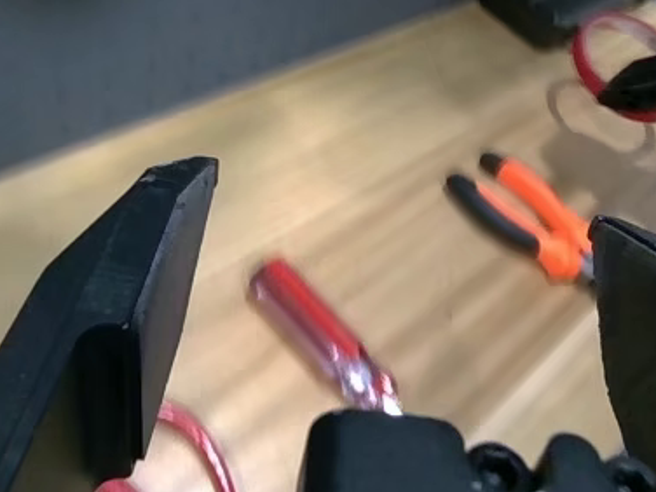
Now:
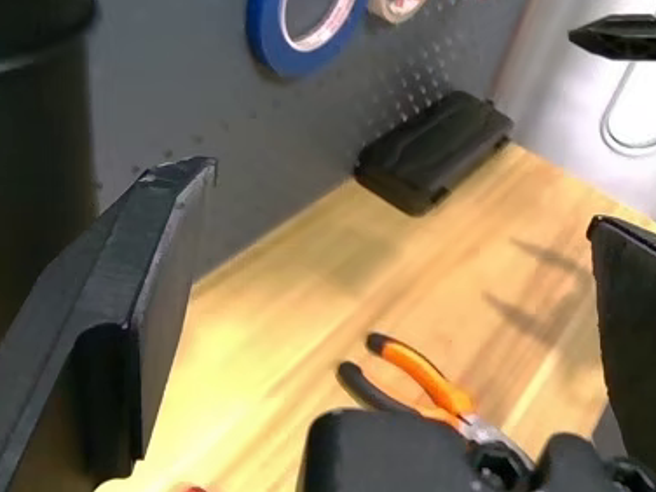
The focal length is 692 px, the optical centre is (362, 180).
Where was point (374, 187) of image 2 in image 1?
[497, 16]
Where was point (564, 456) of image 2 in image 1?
on the gripper
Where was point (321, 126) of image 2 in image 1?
out of view
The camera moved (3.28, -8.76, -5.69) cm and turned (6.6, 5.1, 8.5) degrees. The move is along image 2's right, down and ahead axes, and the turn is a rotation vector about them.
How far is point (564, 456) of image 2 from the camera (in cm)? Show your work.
In image 1: it moves with the camera, so can't triangulate
Depth ≈ 6.3 cm
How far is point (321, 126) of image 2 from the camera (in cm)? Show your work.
In image 1: out of view, so can't triangulate
Depth ≈ 52.5 cm
